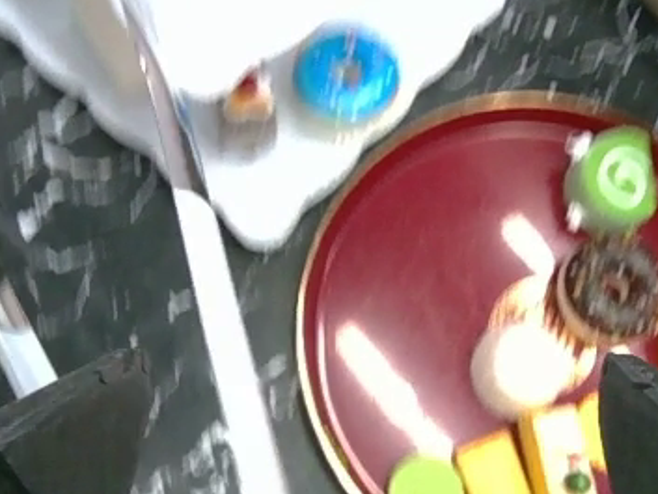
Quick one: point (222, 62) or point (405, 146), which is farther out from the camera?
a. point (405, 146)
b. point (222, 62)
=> a
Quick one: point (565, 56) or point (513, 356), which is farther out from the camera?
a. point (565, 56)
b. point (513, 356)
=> a
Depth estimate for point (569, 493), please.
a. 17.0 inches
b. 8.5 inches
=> a
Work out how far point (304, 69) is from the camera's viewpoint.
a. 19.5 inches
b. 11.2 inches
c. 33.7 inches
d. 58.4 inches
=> a
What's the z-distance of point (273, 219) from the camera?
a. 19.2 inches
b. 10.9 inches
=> a
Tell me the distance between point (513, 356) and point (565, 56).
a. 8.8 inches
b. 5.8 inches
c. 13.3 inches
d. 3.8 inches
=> a
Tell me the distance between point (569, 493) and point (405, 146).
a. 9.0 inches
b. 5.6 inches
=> a
